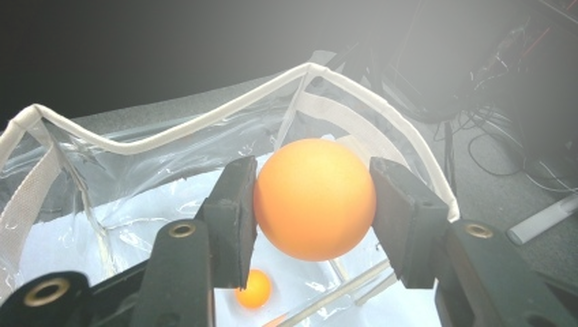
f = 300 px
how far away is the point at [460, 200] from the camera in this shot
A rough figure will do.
1.3 m.
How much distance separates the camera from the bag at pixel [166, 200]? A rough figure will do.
0.4 m.
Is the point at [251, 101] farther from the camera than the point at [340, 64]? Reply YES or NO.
NO
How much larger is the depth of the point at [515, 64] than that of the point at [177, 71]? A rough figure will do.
Around 0.3 m, I think.
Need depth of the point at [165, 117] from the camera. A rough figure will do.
It's about 1.2 m away.
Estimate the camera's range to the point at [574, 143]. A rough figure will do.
Around 1.5 m.
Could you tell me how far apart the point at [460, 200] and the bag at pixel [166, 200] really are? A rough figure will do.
Roughly 1.3 m in a straight line.
